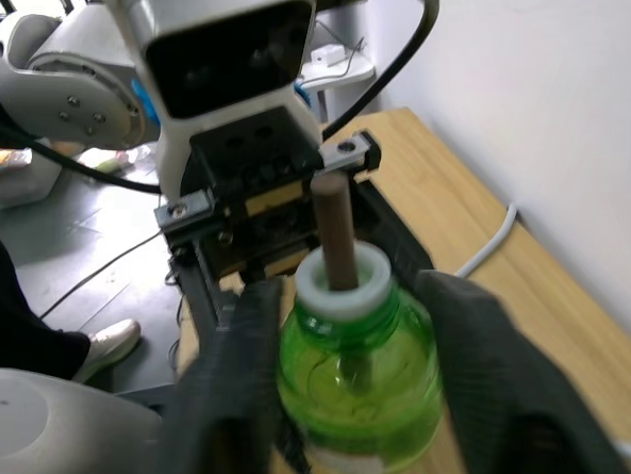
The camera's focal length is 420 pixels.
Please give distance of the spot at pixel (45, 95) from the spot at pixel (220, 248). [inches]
Around 5.8 inches.
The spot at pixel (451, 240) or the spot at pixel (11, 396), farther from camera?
The spot at pixel (451, 240).
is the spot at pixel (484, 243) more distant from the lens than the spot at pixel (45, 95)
Yes.
